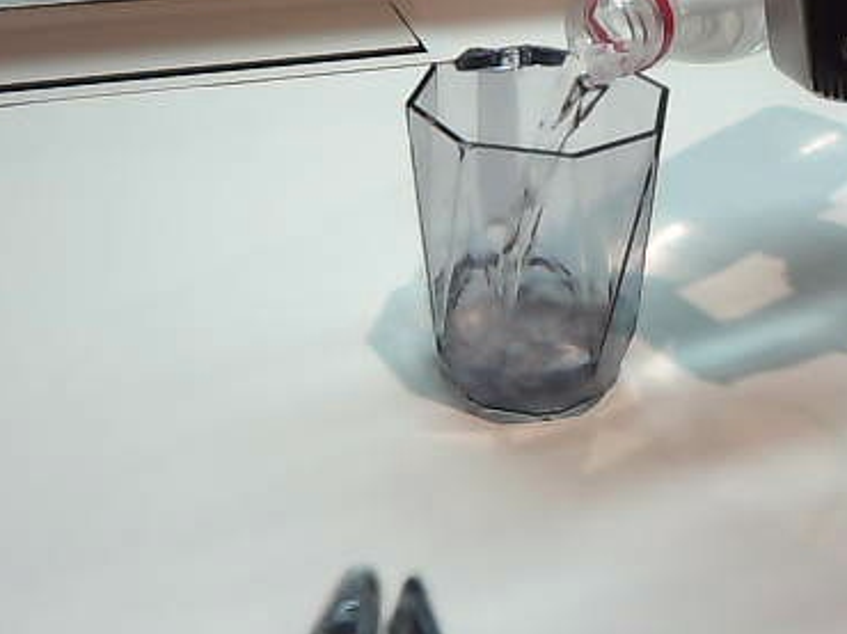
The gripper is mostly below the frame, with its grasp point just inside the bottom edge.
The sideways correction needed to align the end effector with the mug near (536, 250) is 21 mm right.
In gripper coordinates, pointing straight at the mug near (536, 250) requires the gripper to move down.
